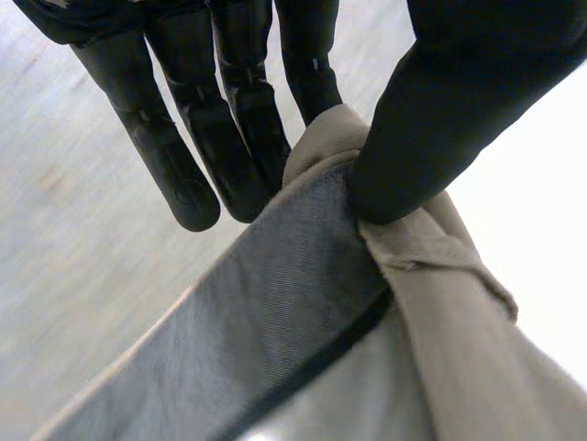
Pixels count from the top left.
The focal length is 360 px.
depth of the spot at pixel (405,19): 69.7 cm.
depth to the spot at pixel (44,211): 46.8 cm.
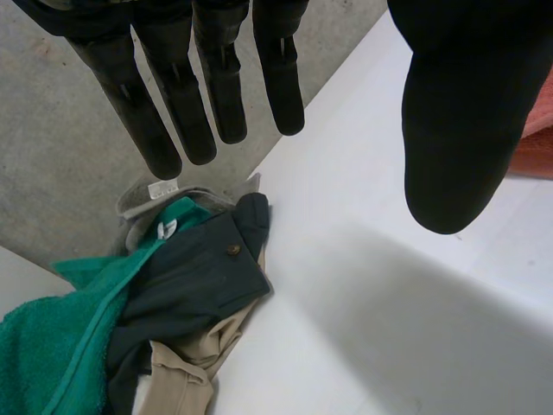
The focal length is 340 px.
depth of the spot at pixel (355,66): 63.5 cm.
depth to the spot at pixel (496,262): 20.1 cm.
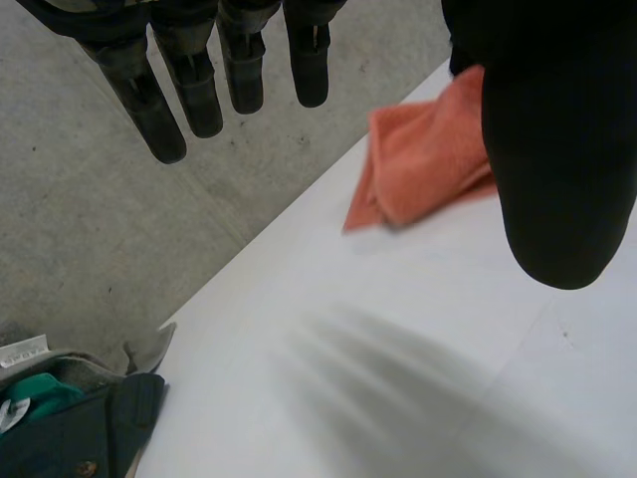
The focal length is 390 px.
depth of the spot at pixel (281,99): 71.3 cm.
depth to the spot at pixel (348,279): 39.5 cm.
